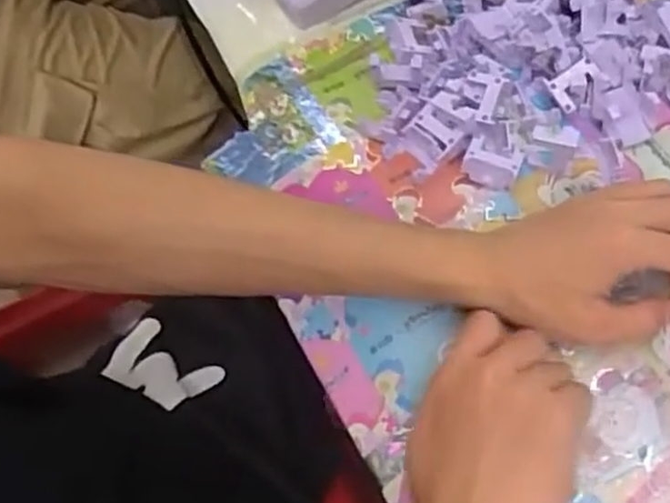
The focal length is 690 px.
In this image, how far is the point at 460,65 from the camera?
467mm

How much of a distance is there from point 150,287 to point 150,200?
4.9 cm

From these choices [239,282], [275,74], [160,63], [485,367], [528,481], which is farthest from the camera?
[160,63]

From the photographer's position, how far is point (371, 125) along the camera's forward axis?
1.500ft

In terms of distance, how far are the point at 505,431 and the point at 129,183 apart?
0.203 metres

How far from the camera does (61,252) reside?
13.52 inches

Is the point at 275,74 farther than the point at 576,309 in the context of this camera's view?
Yes

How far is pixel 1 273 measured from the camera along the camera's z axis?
1.149ft

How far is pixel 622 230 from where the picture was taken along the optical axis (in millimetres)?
335

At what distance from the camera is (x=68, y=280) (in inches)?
14.19

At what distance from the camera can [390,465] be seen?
1.221 feet

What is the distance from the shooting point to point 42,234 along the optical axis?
0.339 metres

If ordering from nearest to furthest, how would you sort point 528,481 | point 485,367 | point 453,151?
point 528,481 → point 485,367 → point 453,151

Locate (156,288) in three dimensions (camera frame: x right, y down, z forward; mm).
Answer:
(-83, 18, 368)

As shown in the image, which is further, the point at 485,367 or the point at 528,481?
the point at 485,367

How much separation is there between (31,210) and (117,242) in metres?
0.036

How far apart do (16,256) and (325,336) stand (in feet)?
0.513

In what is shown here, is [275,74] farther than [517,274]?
Yes

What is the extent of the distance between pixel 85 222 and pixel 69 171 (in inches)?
0.94

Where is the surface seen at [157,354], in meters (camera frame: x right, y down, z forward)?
(-0.116, 0.071, 0.517)

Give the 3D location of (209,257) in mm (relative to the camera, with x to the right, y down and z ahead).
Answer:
(-56, 3, 351)

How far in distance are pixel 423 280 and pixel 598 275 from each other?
9.0 centimetres

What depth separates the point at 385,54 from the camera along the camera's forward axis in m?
0.490
